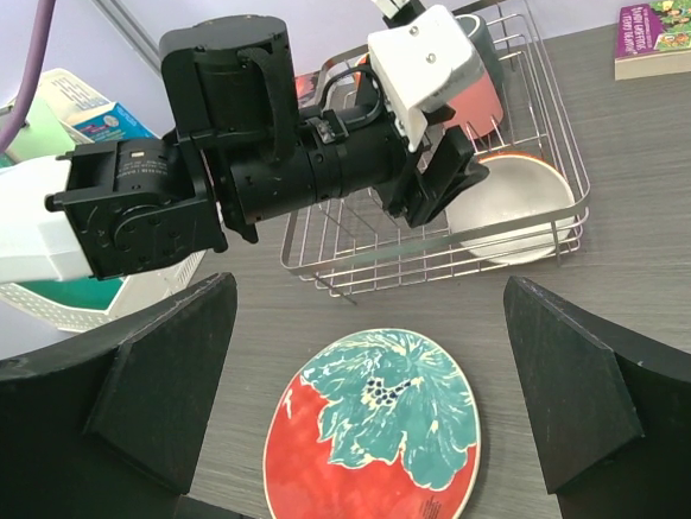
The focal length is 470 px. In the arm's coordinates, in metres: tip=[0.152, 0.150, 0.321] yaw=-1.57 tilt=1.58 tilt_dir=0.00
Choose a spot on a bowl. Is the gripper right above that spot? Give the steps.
Bowl: pixel (521, 187)
Going straight down, the gripper lands at: (537, 490)
Gap right in the picture ≈ 0.051 m (as if seen from straight overhead; perspective puts the point's pixel left of the landing spot)
Gap up in the picture ≈ 0.238 m
Picture right, in the arm's axes = (cos(yaw), sin(yaw)) = (cos(-1.57), sin(-1.57)) = (0.001, -1.000)
Picture up, in the arm's axes = (-sin(yaw), cos(yaw)) = (1.000, 0.001)
Move = gap right × picture right + gap up × picture up = 0.051 × (0.001, -1.000) + 0.238 × (1.000, 0.001) = (0.238, -0.051) m
New position = tip + move = (0.152, 0.150) + (0.238, -0.051) = (0.390, 0.099) m
Distance to move = √(0.238² + (-0.051)²) = 0.243 m
Lined up (within 0.02 m)? 0.243 ≥ 0.02, so no
